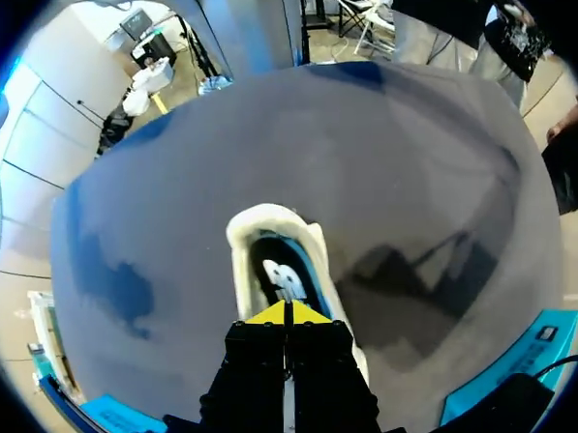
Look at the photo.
Operator: Which lies at a shorter distance from the camera: the point at (293, 100) or the dark insole at (283, 276)?
Robot: The dark insole at (283, 276) sits closer.
Operator: Where along the depth axis is the point at (290, 168), counting from the camera in millimeters?
Robot: 269 mm or so.
Operator: What's the distance between the dark insole at (283, 276) and the point at (186, 348) in millimeters?
Robot: Roughly 214 mm in a straight line.
Operator: Using depth, how far is the point at (304, 171) from the point at (290, 168) in millimeters?
Robot: 19 mm
Operator: How far does the point at (293, 100) sit from the point at (364, 197) in millimeters?
Robot: My estimate is 198 mm.
